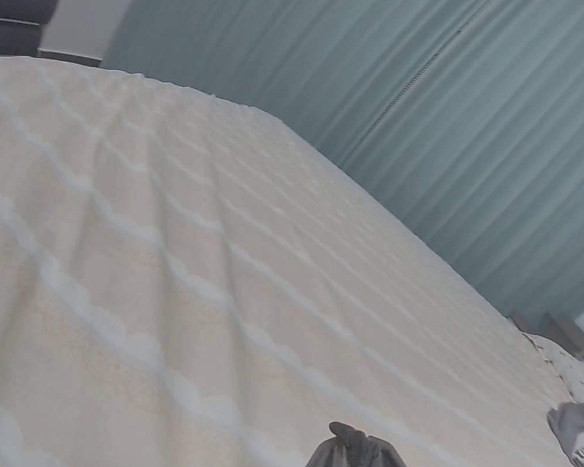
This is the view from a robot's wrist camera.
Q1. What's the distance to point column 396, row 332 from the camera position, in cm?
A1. 35.9cm

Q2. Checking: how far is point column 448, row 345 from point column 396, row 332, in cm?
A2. 15.6cm

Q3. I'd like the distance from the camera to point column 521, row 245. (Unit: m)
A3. 1.362m

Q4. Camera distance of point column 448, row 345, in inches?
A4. 17.1in

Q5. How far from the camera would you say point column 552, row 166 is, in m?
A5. 1.206m

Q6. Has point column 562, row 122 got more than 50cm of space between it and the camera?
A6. yes

